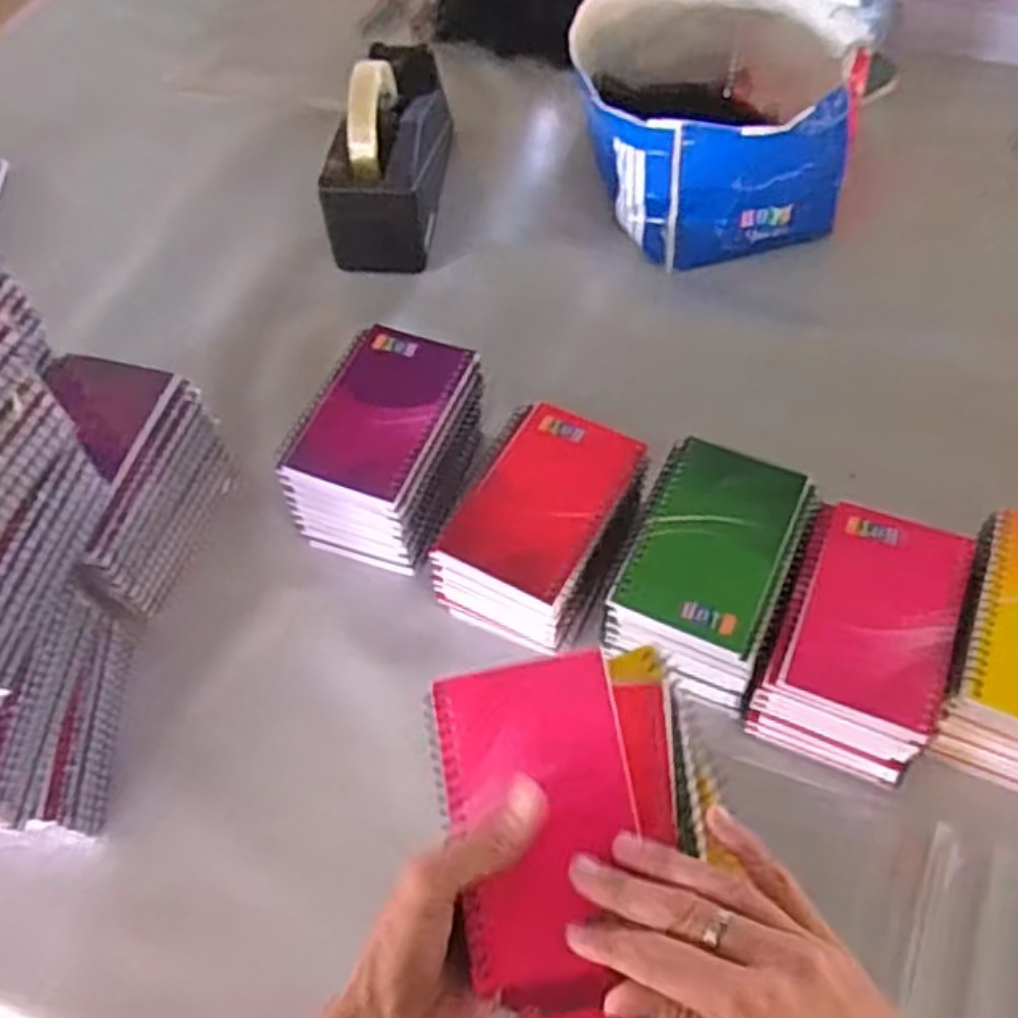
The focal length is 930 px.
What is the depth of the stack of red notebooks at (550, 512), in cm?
61.4
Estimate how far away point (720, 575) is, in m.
0.55
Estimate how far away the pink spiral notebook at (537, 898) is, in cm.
40.2
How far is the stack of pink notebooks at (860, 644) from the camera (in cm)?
56.8
